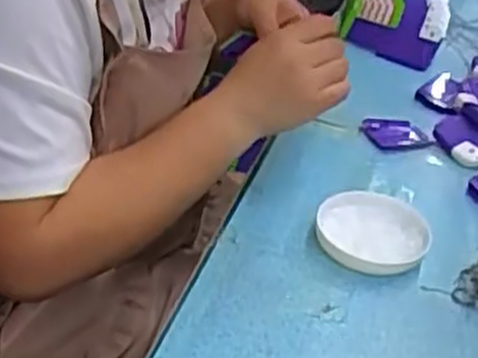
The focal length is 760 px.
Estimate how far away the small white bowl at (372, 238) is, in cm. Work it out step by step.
Endpoints: (315, 233), (431, 233)
True size ≈ 9.6 cm
Size in the image = 431 - 315 = 116 px
Depth = focal length × true size / size in the image = 760 × 9.6 / 116 = 62.9 cm
